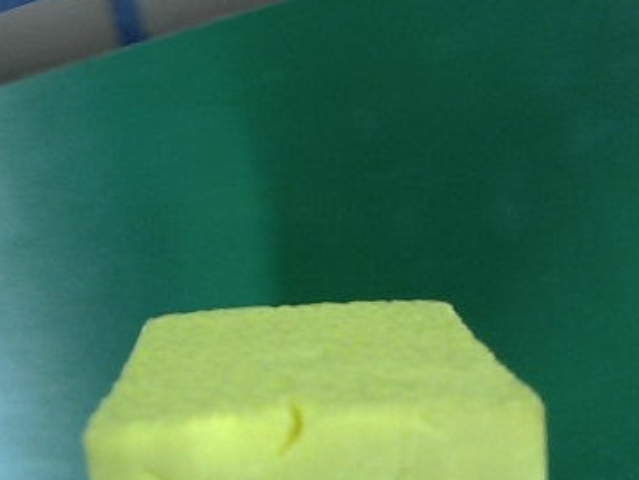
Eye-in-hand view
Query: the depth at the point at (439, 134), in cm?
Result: Approximately 21.9 cm
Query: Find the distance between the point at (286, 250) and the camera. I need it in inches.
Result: Approximately 8.6 in
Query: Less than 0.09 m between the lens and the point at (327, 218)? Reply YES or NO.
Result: NO
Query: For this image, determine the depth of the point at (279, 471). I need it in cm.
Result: Approximately 11.0 cm
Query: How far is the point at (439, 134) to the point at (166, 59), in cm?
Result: Approximately 7.4 cm
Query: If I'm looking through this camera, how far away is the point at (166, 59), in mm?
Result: Approximately 210 mm
